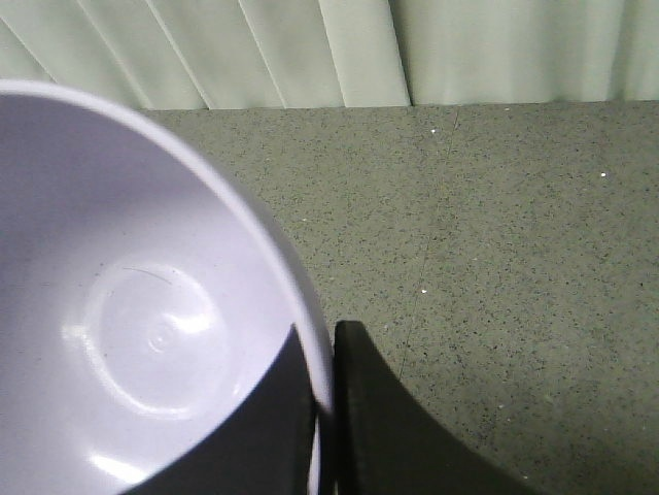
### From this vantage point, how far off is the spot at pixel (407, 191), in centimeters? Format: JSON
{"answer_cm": 59.9}

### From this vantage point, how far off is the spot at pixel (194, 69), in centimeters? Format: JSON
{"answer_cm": 74.3}

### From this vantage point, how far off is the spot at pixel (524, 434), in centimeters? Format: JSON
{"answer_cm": 40.7}

